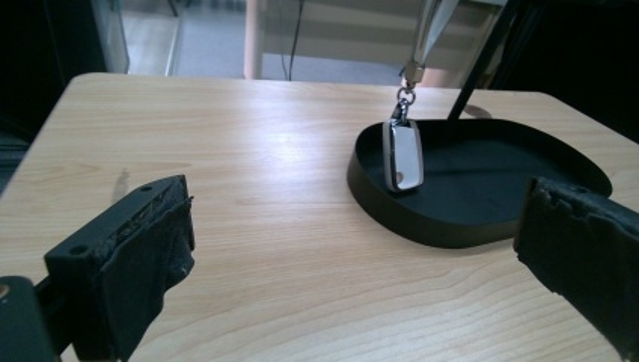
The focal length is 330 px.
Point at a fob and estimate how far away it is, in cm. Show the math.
Position in the image: (403, 141)
Endpoints: (401, 122), (405, 190)
Size in pixels = √((405 - 401)² + (190 - 122)²) = 68 px
Physical size ≈ 6.2 cm
Distance from the camera = focal length × physical size / size in pixels = 330 × 6.2 / 68 = 30.1 cm
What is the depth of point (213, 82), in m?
0.43
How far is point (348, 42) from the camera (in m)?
1.53
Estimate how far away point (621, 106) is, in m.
1.06
